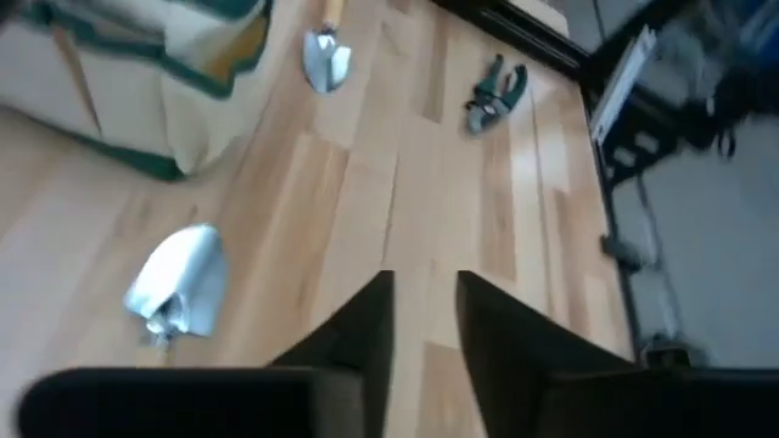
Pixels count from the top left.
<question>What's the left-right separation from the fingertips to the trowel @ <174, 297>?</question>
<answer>left: 14.2 centimeters</answer>
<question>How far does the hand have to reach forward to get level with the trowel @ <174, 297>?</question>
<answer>11.0 centimeters</answer>
